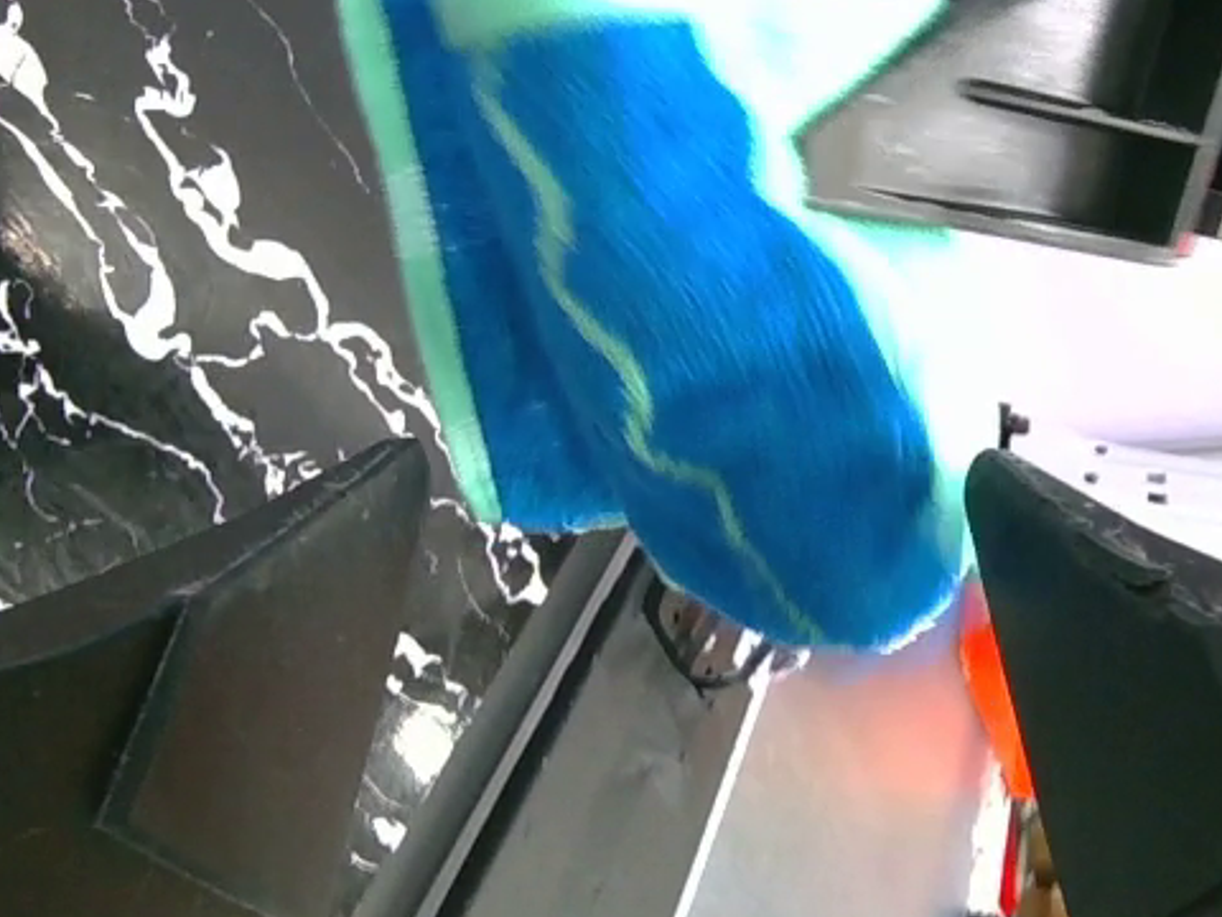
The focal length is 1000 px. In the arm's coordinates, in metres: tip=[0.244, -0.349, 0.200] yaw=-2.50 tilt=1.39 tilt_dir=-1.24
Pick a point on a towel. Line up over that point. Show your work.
Towel: pixel (599, 31)
Where the gripper would land: (696, 477)
Gap right in the picture ≈ -0.044 m
Gap up in the picture ≈ 0.046 m
Picture right, in the arm's axes = (cos(yaw), sin(yaw)) = (cos(-2.50), sin(-2.50)) = (-0.801, -0.598)
Picture up, in the arm's axes = (-sin(yaw), cos(yaw)) = (0.598, -0.801)
Move = gap right * picture right + gap up * picture up = -0.044 * (-0.801, -0.598) + 0.046 * (0.598, -0.801) = (0.063, -0.011) m
Goal = tip + move = (0.244, -0.349) + (0.063, -0.011) = (0.307, -0.360) m
Distance to move = sqrt(0.063^2 + (-0.011)^2) = 0.064 m
Lined up before moving (within 0.02 m)? 0.064 >= 0.02, so no
